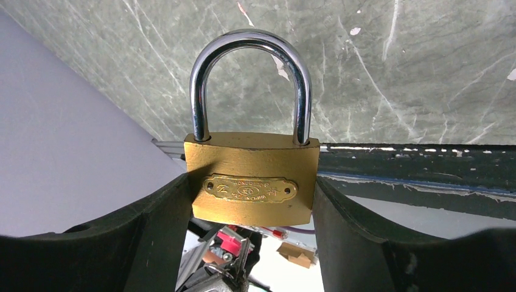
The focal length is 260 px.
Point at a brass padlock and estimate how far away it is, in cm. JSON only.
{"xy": [253, 168], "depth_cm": 12.8}
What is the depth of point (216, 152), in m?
0.127
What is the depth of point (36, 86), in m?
0.532
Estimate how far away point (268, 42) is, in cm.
10.4
